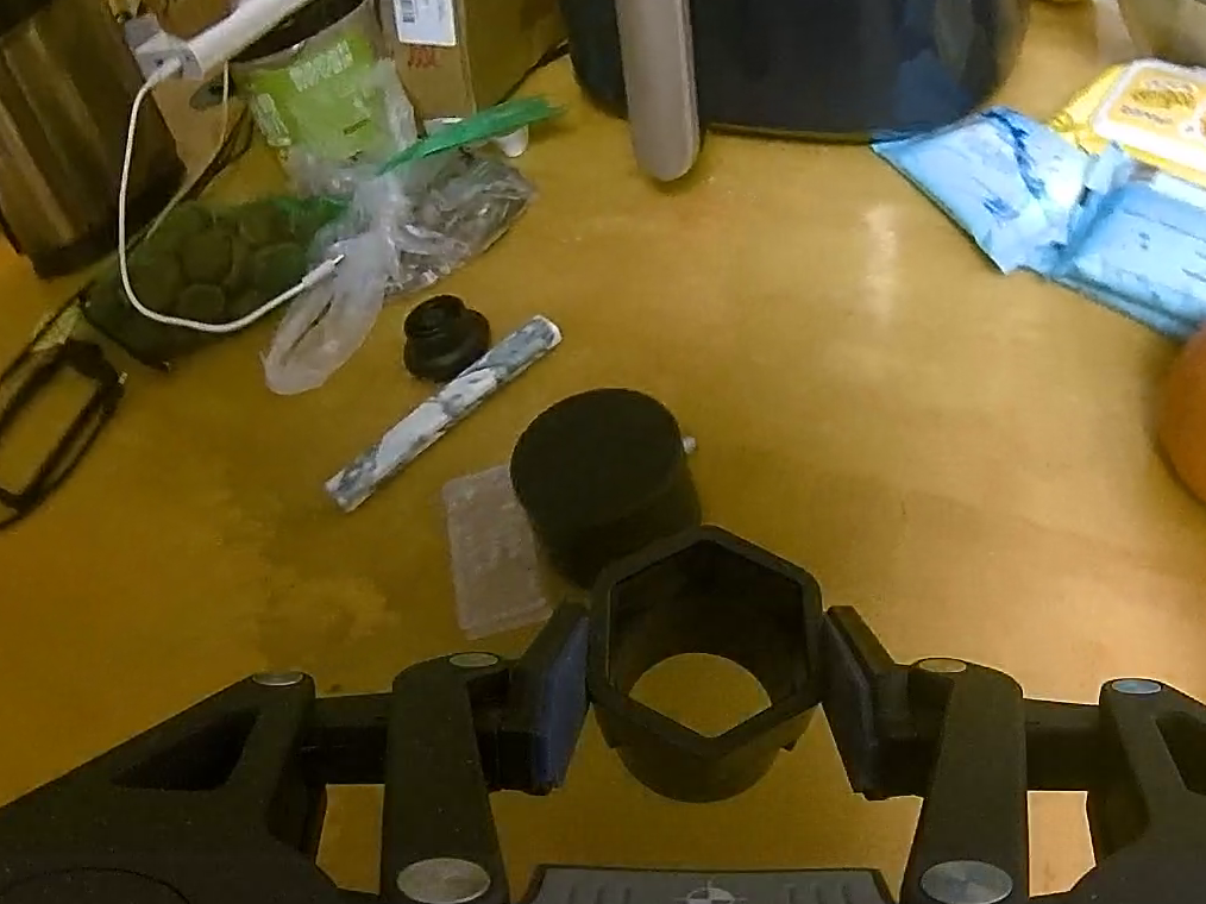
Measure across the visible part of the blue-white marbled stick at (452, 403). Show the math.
True span ≈ 11.9 cm
Endpoints: (334, 499), (552, 324)
Span in pixels = √((552 − 334)² + (499 − 324)²) = 280 px
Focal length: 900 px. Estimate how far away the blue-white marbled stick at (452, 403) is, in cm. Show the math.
Depth = focal length × true span ÷ span in pixels = 900 × 11.9 ÷ 280 = 38.2 cm
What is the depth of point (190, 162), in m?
0.605
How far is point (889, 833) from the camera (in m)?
0.231
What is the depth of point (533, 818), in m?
0.249
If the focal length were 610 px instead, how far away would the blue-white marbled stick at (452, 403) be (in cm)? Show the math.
Depth = focal length × true span ÷ span in pixels = 610 × 11.9 ÷ 280 = 25.9 cm
